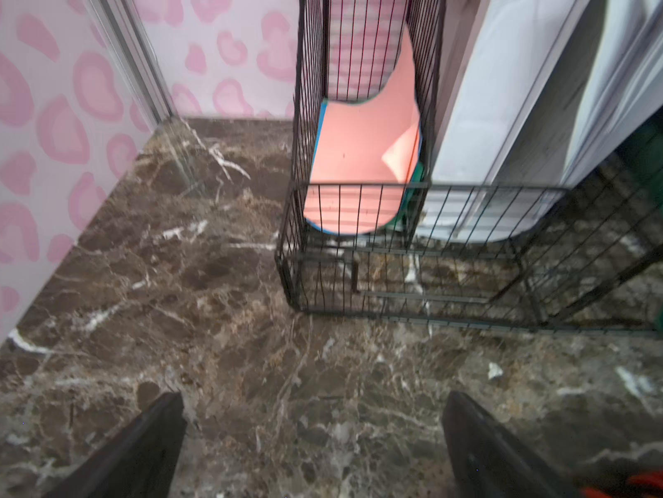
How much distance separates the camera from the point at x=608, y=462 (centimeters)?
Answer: I'd say 17.4 cm.
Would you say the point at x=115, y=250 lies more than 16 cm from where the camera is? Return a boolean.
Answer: True
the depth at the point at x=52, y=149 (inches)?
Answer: Somewhere near 10.9 in.
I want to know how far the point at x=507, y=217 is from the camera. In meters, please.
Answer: Close to 0.212 m.
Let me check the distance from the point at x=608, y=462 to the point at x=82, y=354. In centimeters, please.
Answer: Estimated: 35.1 cm.
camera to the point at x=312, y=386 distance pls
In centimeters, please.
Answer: Looks like 19.0 cm.
